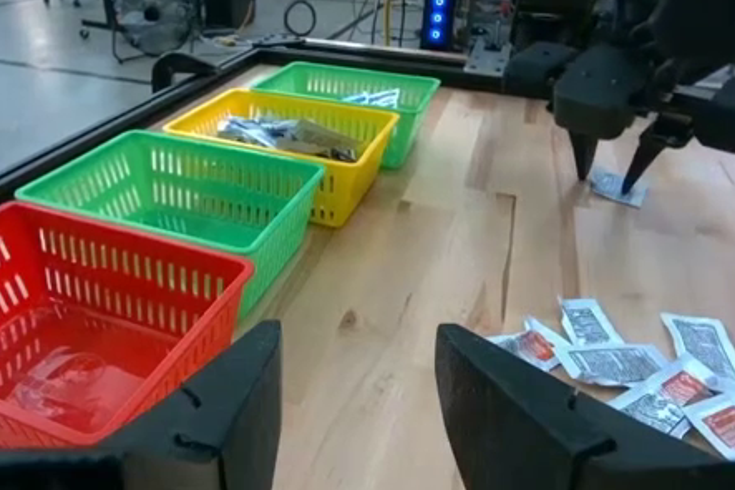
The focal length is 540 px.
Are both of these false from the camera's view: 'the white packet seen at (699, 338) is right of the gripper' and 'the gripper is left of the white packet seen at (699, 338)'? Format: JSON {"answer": "no"}
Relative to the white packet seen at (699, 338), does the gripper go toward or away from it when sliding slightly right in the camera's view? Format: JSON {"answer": "toward"}
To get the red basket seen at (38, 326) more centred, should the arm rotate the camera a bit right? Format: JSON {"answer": "no"}
